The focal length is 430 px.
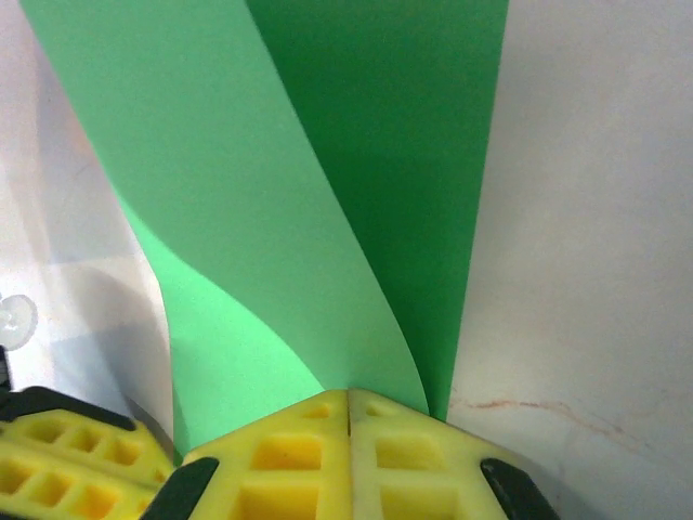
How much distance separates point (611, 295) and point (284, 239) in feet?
0.20

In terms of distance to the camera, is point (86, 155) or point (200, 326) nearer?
point (200, 326)

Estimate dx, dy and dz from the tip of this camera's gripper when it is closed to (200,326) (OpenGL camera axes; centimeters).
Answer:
(-4.4, 1.4, -3.2)

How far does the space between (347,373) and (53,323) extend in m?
0.21

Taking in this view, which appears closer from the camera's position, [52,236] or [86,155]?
[86,155]

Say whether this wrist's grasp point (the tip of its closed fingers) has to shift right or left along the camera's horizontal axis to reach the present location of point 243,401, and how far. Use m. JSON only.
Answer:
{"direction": "left", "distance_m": 0.030}

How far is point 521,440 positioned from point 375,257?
41mm

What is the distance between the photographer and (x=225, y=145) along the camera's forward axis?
9.2 cm

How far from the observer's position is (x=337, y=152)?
86mm

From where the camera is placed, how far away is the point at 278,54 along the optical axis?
8.9cm

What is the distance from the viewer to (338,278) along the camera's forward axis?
3.47 inches

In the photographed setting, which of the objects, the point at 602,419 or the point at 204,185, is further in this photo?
the point at 204,185

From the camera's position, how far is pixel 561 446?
0.222 ft

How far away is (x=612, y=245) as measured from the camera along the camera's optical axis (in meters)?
0.06

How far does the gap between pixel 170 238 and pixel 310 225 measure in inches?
1.92

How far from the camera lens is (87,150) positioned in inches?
6.92

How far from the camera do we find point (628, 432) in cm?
6.2

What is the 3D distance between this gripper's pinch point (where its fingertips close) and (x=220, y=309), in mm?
47

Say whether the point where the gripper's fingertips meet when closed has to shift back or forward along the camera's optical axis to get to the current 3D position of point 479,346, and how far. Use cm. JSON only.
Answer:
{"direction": "back", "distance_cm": 1.9}

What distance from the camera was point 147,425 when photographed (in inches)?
6.60

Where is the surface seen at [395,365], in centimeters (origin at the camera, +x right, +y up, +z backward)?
(1.0, -2.1, -8.4)

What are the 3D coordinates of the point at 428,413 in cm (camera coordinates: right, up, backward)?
(1.6, -2.9, -8.2)

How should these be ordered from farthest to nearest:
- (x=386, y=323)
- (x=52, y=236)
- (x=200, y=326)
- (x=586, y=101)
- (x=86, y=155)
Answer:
(x=52, y=236) → (x=86, y=155) → (x=200, y=326) → (x=386, y=323) → (x=586, y=101)

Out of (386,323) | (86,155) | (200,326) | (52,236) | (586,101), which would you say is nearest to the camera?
(586,101)

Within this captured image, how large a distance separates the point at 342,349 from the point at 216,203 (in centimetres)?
4.5

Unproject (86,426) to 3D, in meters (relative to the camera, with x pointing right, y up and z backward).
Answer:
(-0.088, -0.057, -0.144)

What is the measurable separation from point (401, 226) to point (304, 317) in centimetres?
3.2
